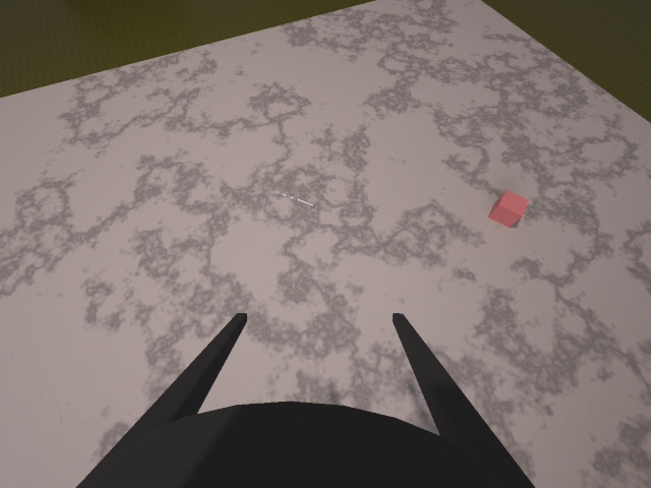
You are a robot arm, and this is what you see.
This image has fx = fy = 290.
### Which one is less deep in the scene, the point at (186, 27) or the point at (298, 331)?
point at (298, 331)

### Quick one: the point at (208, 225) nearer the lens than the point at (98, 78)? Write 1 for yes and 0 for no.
1

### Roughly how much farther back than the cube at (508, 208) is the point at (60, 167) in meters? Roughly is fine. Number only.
0.07

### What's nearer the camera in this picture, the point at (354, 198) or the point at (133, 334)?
point at (133, 334)

